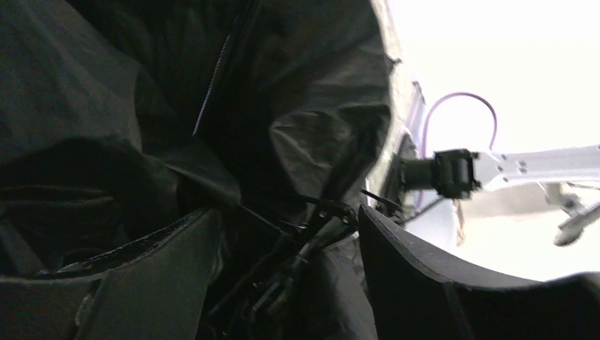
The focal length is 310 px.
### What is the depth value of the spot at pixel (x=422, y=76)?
77 cm

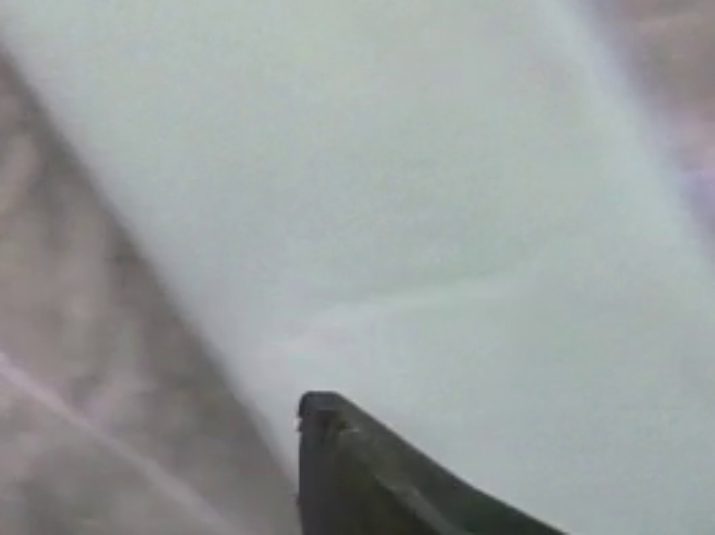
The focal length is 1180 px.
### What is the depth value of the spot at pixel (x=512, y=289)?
17 cm

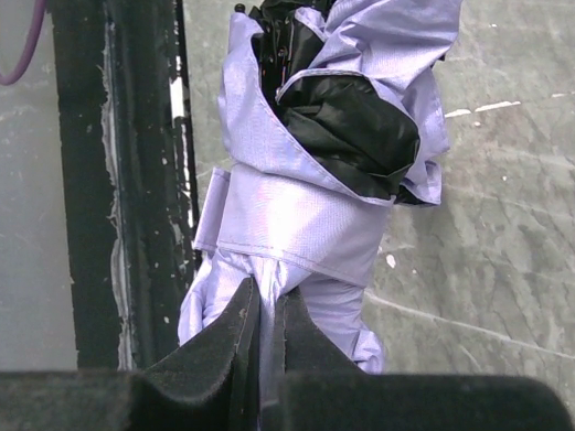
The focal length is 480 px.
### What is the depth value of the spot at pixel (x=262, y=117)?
12 cm

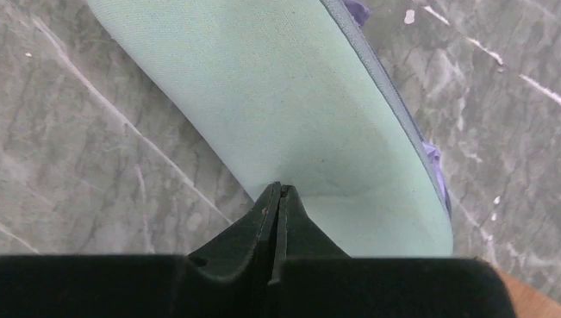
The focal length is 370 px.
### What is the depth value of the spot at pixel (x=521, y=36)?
20 cm

